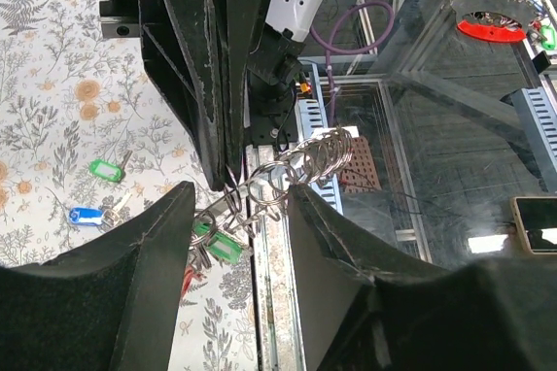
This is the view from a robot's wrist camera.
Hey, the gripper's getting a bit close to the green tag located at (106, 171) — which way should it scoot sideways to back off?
right
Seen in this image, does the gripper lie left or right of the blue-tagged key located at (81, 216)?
right
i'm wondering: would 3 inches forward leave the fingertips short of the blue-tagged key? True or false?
true
